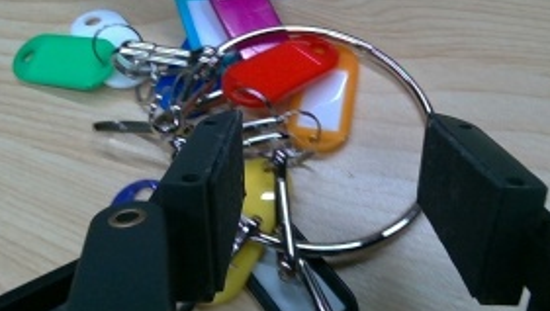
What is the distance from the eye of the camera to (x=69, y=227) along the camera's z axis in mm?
140

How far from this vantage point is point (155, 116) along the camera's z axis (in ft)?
0.488

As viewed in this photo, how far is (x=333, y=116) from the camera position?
14.4cm

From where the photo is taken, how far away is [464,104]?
0.147 meters

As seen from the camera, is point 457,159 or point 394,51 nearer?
point 457,159

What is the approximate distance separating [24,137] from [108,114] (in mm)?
30

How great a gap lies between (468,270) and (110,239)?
0.206ft

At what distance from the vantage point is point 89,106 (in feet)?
0.531

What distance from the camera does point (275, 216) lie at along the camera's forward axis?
123 mm

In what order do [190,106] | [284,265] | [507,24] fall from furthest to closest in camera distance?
[507,24] → [190,106] → [284,265]

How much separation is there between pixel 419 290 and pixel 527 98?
0.080 metres

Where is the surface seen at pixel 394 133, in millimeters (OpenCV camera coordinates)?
(41, -7, 144)

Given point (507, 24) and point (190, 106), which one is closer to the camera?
point (190, 106)

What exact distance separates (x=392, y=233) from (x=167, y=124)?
0.081 meters

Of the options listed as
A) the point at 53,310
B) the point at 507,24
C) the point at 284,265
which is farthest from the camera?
the point at 507,24

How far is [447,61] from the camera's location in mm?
156

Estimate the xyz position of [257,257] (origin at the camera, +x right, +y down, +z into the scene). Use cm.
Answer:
(-0.5, 2.9, 12.4)

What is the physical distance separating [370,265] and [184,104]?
7.8cm

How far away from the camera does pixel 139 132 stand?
0.152 m

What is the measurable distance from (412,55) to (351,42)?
0.079 feet

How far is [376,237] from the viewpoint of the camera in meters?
0.124

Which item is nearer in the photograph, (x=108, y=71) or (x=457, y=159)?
(x=457, y=159)

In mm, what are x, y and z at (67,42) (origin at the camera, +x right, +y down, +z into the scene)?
(-80, -44, 166)
